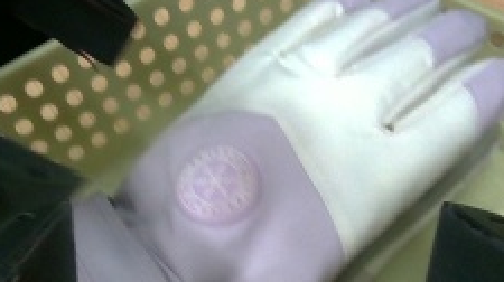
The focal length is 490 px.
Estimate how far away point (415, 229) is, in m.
0.214
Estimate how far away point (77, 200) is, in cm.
18.6
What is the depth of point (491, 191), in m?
0.222
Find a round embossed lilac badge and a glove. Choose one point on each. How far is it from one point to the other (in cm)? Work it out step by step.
Round embossed lilac badge: pixel (218, 180), depth ≈ 16.8 cm
Glove: pixel (350, 108), depth ≈ 17.0 cm
Difference in the image plane ≈ 5.3 cm
Depth difference = 17.0 - 16.8 = 0.2 cm
Total distance = sqrt(difference in the image plane^2 + depth difference^2) = sqrt(5.3^2 + 0.2^2) = 5.3 cm
